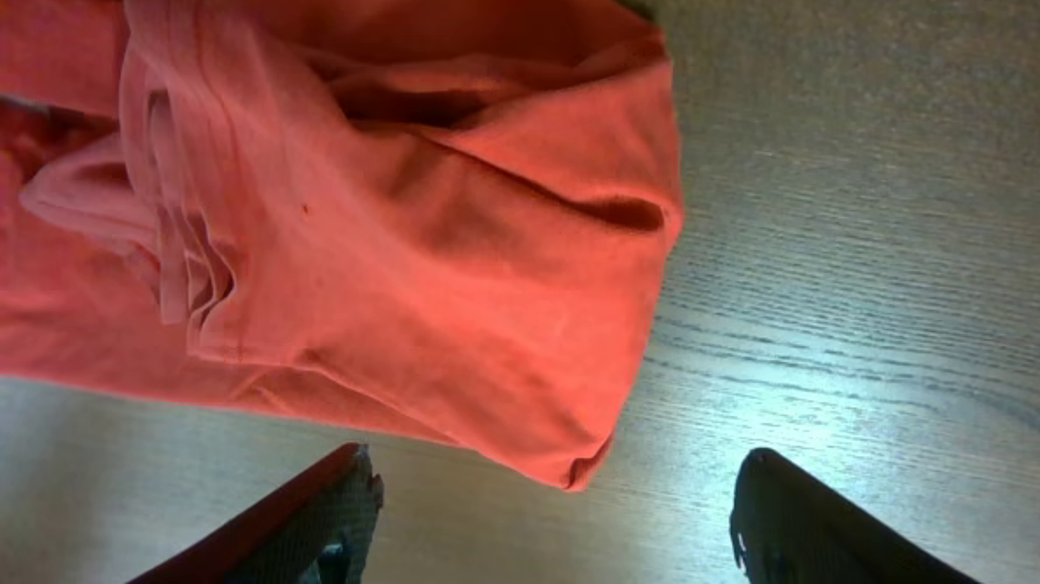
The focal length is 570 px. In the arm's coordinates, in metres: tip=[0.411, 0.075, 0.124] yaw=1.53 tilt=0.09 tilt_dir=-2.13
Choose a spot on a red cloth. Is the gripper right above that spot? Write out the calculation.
Red cloth: pixel (355, 235)
Spot straight below the gripper: (577, 275)
Error right in the image ≈ -0.069 m
Error up in the image ≈ 0.010 m
Image right, in the arm's axes = (cos(yaw), sin(yaw)) = (cos(1.53), sin(1.53)) = (0.041, 0.999)
Image up, in the arm's axes = (-sin(yaw), cos(yaw)) = (-0.999, 0.041)
Move = error right · image right + error up · image up = -0.069 · (0.041, 0.999) + 0.010 · (-0.999, 0.041) = (-0.013, -0.069) m
Goal = tip + move = (0.411, 0.075) + (-0.013, -0.069) = (0.398, 0.006) m
Distance to move = √((-0.013)² + (-0.069)²) = 0.070 m
Lined up (within 0.02 m)? 0.070 ≥ 0.02, so no
